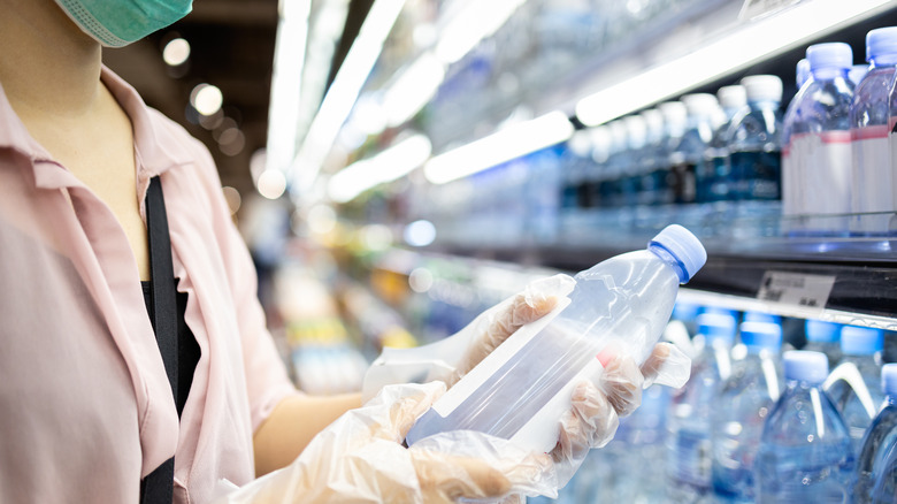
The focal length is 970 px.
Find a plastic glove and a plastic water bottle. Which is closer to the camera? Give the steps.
Plastic glove: at (467, 338), depth: about 69.2 cm
Plastic water bottle: at (569, 346), depth: about 61.8 cm
Compare the depths: 61.8 < 69.2
Answer: plastic water bottle
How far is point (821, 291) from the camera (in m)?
0.677
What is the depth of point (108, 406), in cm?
62.3
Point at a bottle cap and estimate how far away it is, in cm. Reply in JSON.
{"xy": [682, 250], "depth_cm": 61.7}
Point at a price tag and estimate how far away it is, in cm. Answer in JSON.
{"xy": [796, 289], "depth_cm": 70.1}
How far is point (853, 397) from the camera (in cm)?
72.6
